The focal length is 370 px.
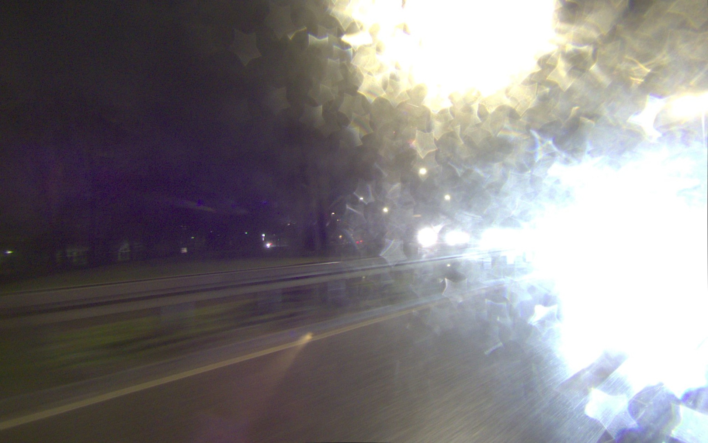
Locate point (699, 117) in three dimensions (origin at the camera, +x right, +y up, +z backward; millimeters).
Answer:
(56149, 15414, -58629)

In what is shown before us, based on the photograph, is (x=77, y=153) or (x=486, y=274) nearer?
(x=486, y=274)

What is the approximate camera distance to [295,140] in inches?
820

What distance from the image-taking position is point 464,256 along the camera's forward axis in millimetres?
8632

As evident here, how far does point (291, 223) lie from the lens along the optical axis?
21.1 metres

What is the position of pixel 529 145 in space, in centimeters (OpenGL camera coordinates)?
(3676, 1400, -7456)

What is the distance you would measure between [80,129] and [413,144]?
75.8 metres

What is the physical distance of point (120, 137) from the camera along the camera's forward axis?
65.6 metres

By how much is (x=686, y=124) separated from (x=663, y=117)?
12.5 ft

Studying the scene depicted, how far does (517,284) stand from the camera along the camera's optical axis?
8642 millimetres

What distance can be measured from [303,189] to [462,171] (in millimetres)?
10969

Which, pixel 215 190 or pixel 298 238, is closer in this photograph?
pixel 298 238

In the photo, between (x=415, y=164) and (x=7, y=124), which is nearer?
(x=415, y=164)

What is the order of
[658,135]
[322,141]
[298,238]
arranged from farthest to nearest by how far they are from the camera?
1. [658,135]
2. [322,141]
3. [298,238]

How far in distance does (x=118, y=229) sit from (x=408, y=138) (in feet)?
172

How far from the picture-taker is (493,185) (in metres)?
26.6

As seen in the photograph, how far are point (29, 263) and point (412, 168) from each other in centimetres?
5751

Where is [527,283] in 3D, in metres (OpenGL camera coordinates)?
(4.17, -1.49, -8.55)

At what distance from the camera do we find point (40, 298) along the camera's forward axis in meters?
7.83

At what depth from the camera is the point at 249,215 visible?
6865 centimetres

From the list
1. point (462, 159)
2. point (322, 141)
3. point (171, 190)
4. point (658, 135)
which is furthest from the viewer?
point (658, 135)

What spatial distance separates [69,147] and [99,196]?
75.2 feet

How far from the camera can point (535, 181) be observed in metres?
54.0
